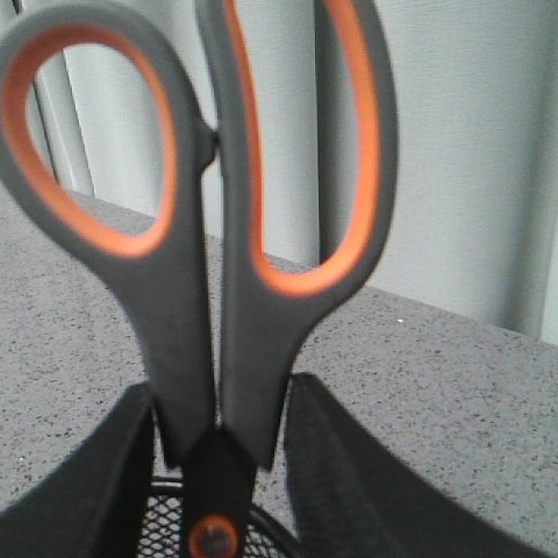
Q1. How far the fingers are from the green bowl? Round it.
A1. Can't see any green bowl.

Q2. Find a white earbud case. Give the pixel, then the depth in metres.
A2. Not in frame.

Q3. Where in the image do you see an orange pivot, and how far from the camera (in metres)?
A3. (215, 537), 0.11 m

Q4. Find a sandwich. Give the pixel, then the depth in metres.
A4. Sandwich not visible.

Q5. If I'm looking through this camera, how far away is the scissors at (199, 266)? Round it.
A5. 0.09 m.

